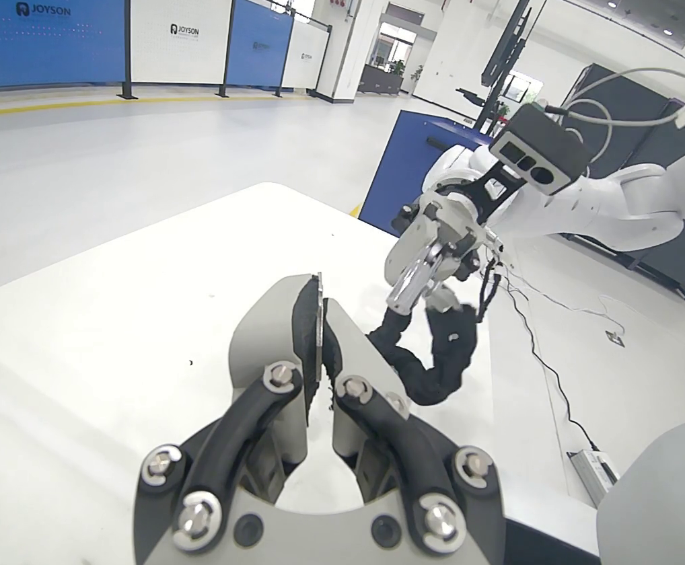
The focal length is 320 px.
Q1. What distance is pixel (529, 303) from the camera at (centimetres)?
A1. About 219.3 centimetres

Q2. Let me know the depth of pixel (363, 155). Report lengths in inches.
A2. About 147.9 inches

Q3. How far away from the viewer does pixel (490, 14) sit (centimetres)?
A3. About 556.1 centimetres

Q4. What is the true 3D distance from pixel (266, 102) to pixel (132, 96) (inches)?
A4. About 75.2 inches

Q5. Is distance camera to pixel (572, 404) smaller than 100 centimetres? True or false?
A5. False

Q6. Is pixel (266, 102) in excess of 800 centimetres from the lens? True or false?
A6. False

